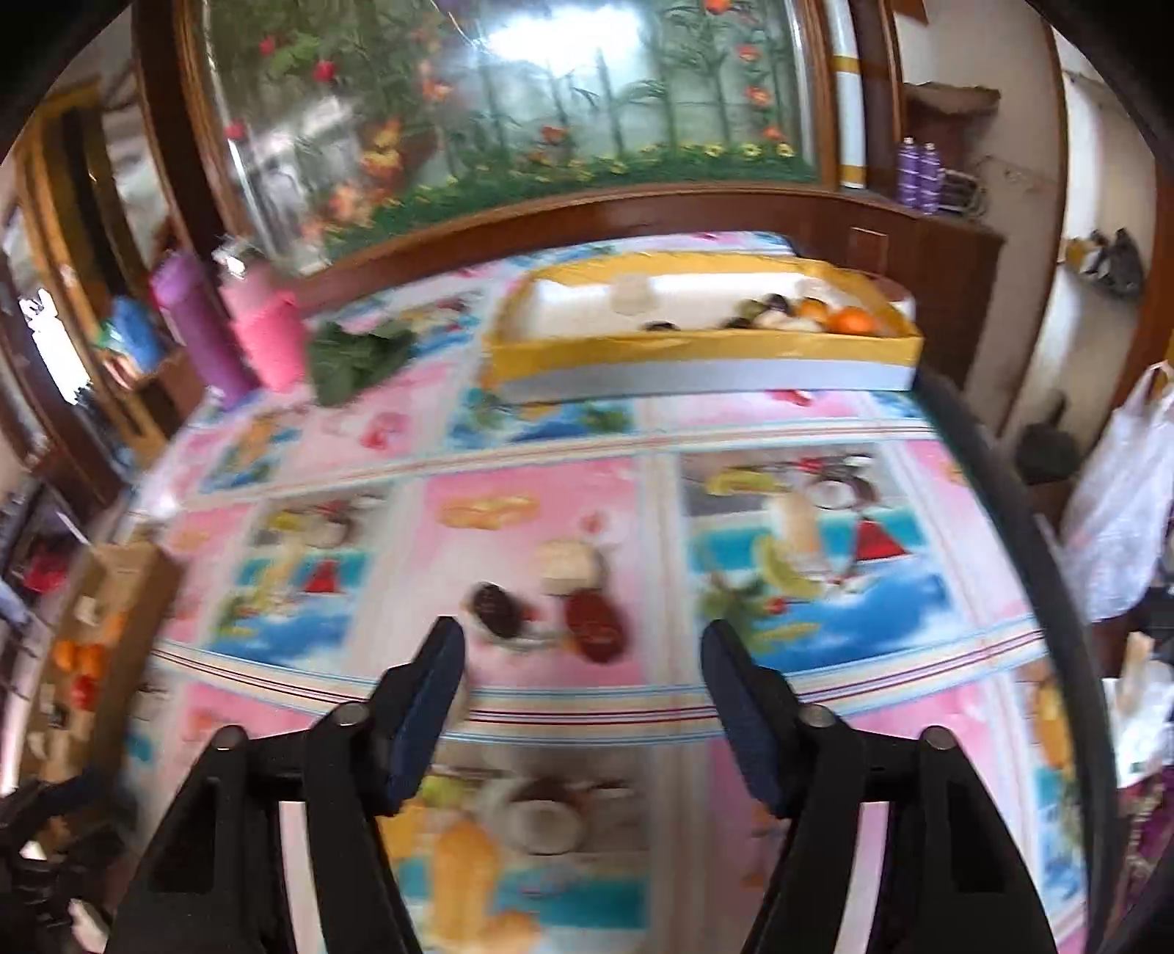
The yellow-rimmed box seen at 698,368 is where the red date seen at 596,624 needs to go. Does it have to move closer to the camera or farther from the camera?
farther
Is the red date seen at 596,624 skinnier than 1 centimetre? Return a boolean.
false
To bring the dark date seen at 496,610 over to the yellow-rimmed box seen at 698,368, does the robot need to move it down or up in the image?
up
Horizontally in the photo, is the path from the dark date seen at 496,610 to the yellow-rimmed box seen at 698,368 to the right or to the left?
right
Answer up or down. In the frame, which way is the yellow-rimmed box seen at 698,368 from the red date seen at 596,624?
up
